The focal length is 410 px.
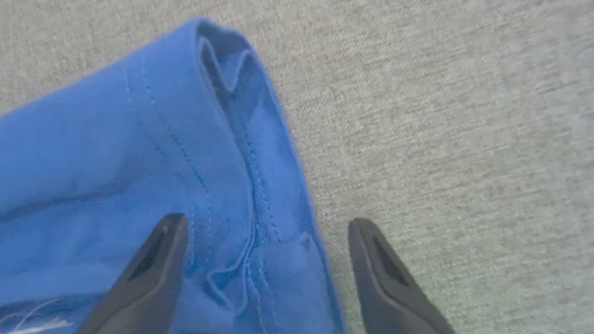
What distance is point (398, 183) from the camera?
0.111 metres

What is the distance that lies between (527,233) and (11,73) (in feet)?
0.538

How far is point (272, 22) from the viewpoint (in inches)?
4.84

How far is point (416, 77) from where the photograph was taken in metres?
0.115

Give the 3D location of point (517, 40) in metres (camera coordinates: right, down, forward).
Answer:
(0.058, -0.033, 0.114)

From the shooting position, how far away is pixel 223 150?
0.109 m

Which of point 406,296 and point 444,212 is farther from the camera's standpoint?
point 444,212

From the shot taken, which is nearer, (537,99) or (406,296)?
(406,296)

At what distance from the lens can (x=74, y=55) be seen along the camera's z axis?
12.7cm

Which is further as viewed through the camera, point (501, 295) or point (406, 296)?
point (501, 295)

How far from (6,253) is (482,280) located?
14.1cm

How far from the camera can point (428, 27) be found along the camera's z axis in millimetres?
117

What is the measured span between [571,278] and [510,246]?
0.052ft

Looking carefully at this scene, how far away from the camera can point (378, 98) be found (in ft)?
0.378

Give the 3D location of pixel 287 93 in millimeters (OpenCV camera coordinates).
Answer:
(-3, -21, 119)

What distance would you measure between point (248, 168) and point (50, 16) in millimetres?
89

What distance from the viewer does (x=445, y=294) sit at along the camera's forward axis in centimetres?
10.6
